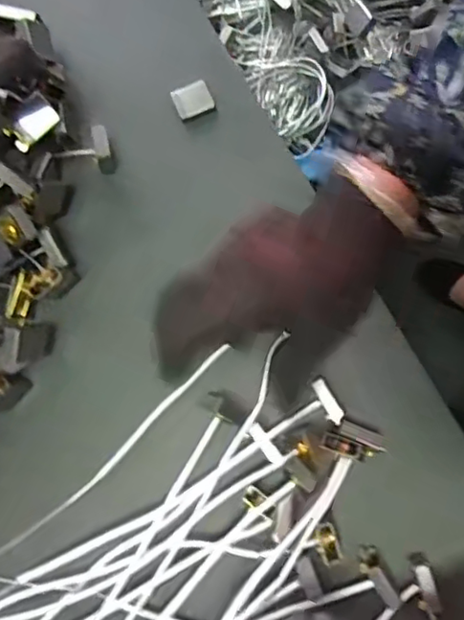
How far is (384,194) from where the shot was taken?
0.336 meters

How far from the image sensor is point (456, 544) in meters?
0.670

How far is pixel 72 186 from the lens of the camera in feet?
1.677

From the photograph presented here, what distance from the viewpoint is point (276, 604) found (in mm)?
451

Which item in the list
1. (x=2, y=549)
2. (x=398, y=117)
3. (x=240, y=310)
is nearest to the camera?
(x=398, y=117)

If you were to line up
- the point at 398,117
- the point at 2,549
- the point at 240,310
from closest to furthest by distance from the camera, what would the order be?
the point at 398,117
the point at 240,310
the point at 2,549

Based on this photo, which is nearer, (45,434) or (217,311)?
(217,311)

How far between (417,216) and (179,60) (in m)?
0.287

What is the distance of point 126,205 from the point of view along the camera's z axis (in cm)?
50.8

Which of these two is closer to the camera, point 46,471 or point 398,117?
point 398,117

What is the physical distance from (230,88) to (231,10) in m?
0.204

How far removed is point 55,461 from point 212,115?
31.0 cm

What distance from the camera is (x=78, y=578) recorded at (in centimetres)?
46.6

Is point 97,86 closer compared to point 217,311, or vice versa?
point 217,311

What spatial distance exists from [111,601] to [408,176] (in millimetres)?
359

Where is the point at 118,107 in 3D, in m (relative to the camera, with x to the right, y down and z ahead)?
(-0.098, -0.176, 0.523)

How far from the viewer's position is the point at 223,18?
0.655 m

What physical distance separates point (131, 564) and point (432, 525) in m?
0.380

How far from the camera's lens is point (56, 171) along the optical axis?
496 millimetres

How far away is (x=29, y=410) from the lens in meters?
0.500

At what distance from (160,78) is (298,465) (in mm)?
342

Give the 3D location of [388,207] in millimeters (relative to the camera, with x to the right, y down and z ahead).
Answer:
(89, -59, 335)

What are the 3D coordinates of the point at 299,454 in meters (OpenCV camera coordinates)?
(0.051, 0.105, 0.452)
